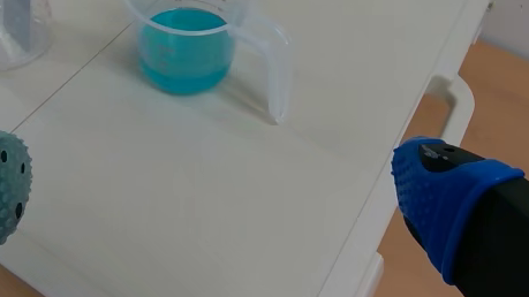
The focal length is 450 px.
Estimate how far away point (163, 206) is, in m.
0.314
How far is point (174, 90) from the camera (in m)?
0.355
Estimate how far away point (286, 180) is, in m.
0.333
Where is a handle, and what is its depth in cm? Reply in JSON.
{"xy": [455, 92], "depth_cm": 40.2}
